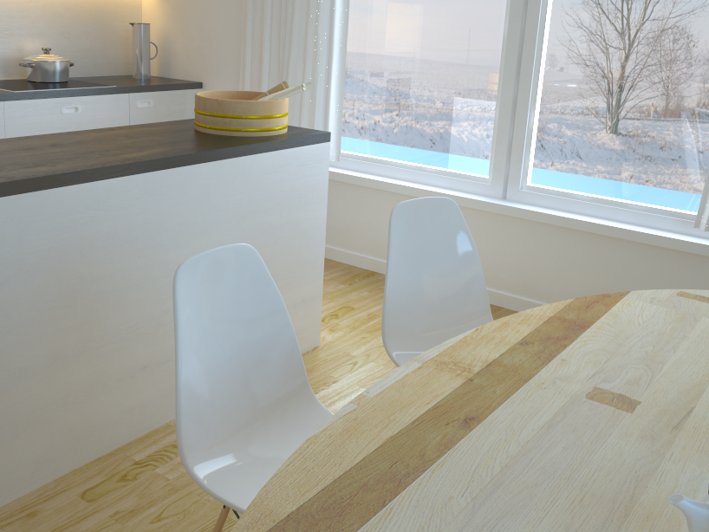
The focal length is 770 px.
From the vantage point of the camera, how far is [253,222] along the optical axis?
9.37ft

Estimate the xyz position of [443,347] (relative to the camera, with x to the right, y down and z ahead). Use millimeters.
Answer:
(194, 176, 1708)

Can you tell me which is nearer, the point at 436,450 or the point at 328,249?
the point at 436,450

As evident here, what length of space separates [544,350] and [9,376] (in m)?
1.45

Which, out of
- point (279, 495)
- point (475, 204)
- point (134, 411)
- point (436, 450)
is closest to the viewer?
point (279, 495)

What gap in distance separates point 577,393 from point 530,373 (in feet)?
0.36

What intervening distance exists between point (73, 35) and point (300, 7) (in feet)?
5.06

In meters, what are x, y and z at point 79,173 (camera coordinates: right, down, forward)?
(-0.79, -0.26, 2.16)

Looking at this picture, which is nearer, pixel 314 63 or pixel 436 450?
pixel 436 450

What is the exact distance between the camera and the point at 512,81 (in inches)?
148

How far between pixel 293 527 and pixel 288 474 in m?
0.13

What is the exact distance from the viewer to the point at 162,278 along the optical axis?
2.54m

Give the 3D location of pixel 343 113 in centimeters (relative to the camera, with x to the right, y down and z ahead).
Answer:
(-6, -89, 442)

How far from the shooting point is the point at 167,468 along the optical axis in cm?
246

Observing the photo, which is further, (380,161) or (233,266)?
(380,161)

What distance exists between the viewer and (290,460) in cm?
125

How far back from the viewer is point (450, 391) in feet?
4.96

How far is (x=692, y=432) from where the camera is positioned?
1.42m

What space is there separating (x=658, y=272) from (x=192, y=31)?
314 centimetres

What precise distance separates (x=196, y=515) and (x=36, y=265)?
2.79ft

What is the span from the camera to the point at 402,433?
1352mm

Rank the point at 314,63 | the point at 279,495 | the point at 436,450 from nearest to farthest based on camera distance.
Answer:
1. the point at 279,495
2. the point at 436,450
3. the point at 314,63

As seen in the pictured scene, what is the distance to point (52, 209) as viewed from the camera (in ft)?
6.95
